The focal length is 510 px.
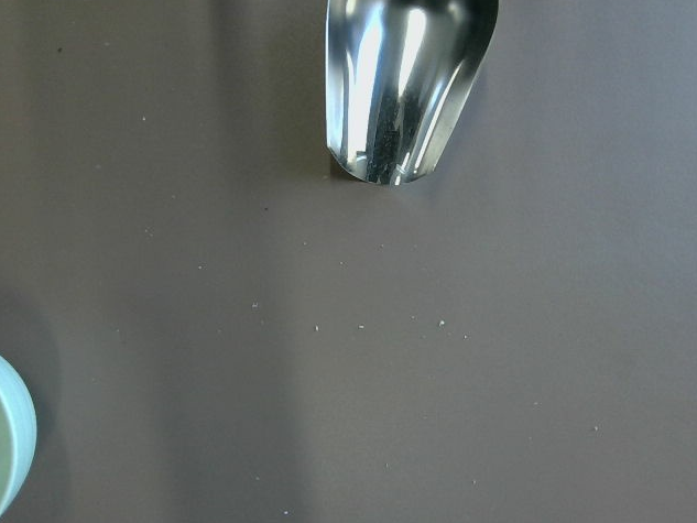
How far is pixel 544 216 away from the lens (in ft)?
1.086

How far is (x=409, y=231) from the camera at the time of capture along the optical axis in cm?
33.1

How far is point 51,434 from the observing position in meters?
0.333

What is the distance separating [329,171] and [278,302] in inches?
3.61

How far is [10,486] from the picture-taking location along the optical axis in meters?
0.283

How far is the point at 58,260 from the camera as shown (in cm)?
32.9

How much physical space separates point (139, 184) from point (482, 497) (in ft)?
0.998

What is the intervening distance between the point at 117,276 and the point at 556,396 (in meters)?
0.298

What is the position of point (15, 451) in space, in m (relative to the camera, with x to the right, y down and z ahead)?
(-0.188, 0.108, 0.287)

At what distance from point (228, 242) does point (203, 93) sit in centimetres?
9.8

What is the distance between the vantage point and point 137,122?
32.6cm

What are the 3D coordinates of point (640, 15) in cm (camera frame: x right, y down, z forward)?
(18.9, -16.0, 32.7)

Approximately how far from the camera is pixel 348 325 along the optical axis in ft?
1.089

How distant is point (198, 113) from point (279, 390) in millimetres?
187

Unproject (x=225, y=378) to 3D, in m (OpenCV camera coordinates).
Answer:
(-0.081, 0.076, 0.332)

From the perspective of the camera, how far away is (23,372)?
331mm

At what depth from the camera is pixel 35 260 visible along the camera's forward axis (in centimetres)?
32.9

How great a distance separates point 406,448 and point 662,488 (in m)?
0.173
